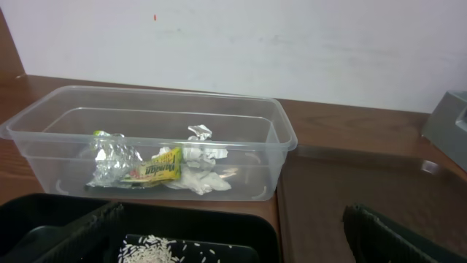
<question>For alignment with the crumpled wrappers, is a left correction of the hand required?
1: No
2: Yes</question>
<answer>2</answer>
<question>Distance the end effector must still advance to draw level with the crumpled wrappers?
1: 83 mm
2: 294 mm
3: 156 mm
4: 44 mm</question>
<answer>3</answer>
